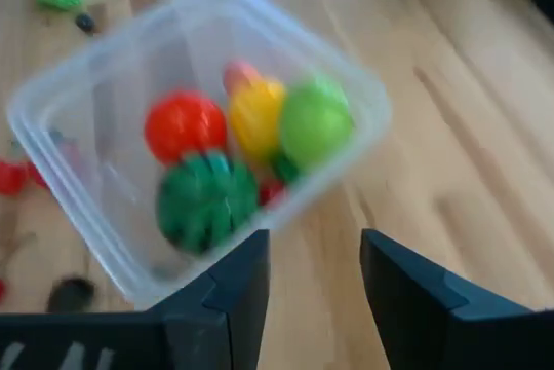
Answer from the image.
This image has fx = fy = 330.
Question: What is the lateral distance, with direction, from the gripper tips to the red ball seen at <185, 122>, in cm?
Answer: left: 7.7 cm

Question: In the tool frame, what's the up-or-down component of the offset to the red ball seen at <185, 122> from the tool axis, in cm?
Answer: up: 1.9 cm

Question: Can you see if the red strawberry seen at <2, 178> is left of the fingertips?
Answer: yes

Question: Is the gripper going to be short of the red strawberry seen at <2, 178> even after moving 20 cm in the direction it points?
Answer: no

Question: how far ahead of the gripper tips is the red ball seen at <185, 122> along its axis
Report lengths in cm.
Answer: about 12.1 cm

